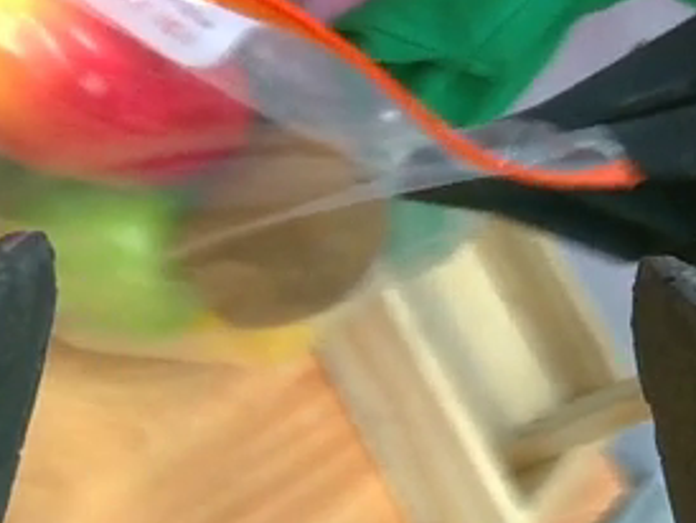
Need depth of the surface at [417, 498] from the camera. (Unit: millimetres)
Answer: It's 528 mm away.
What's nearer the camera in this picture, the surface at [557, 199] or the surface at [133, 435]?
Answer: Pretty sure it's the surface at [557, 199].
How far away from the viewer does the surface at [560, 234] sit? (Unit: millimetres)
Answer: Maybe 288 mm.
